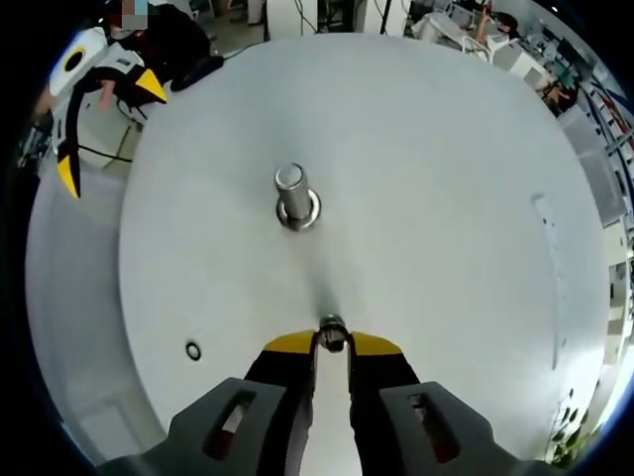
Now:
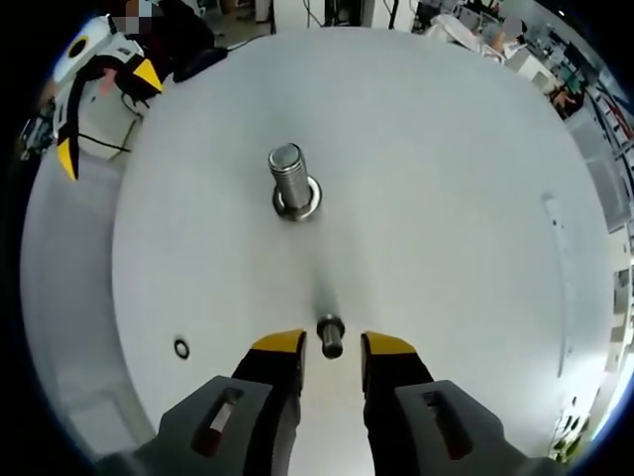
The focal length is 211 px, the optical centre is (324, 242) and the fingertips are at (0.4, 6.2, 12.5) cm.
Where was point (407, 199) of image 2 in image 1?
[400, 204]
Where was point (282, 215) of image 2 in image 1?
[285, 224]
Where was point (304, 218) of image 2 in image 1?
[306, 227]
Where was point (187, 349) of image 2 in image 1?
[199, 351]
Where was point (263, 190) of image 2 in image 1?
[265, 200]
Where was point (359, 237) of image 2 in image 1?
[356, 242]
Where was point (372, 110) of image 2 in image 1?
[367, 118]
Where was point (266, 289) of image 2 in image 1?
[272, 293]
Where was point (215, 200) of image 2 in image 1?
[220, 210]
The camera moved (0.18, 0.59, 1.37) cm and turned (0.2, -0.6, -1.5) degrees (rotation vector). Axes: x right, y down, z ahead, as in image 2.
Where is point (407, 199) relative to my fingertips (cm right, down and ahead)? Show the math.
Match in image 1: (400, 204)
Lens distortion: small
Corrected for the turn = (400, 204) rotated by (-0.2, 0.6, 1.5) degrees = (403, 207)
Shift in y = 207 - 199 = 8 px, too small to triangulate
Depth ~ 16.5 cm
Right of the camera ~ 7.0 cm
Down from the camera ~ -3.6 cm
From the fingertips = (right, down, depth) - fingertips = (7.0, -3.6, 16.5) - (0.4, 6.2, 12.5) = (6.6, -9.8, 4.0) cm
Between the fingers? no
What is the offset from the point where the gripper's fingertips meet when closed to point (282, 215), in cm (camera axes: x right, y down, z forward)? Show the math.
Match in image 1: (285, 224)
Lens distortion: small
Corrected for the turn = (285, 224) rotated by (-0.2, 0.6, 1.5) degrees = (288, 224)
Shift in y = 224 - 215 = 9 px, too small to triangulate
Depth ~ 14.8 cm
Right of the camera = (x - centre x) * depth / focal length = (282 - 324) * 14.8 / 211 = -2.9 cm
Down from the camera = (y - centre y) * depth / focal length = (215 - 242) * 14.8 / 211 = -1.9 cm
From the fingertips = (right, down, depth) - fingertips = (-2.9, -1.9, 14.8) - (0.4, 6.2, 12.5) = (-3.3, -8.1, 2.3) cm
Between the fingers? no
